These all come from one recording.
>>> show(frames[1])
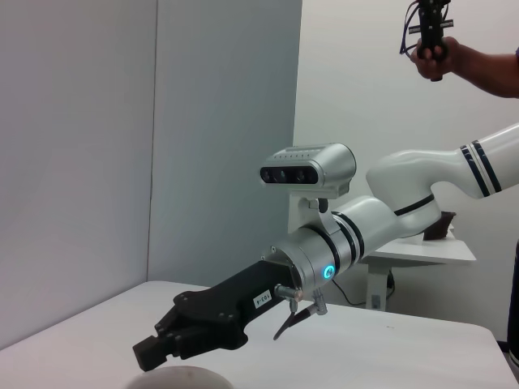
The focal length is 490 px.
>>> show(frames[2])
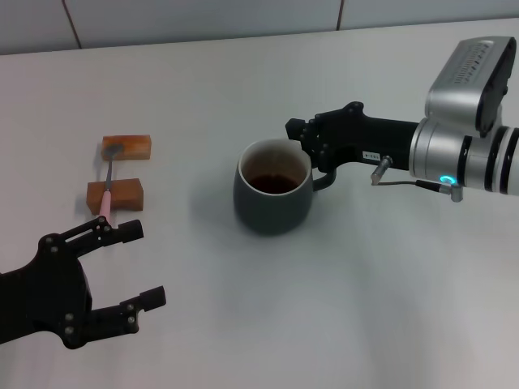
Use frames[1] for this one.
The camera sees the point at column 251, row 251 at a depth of 4.1 feet.
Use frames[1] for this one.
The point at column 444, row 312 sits 7.5 feet from the camera.
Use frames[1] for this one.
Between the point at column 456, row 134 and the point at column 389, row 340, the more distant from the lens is the point at column 456, row 134.
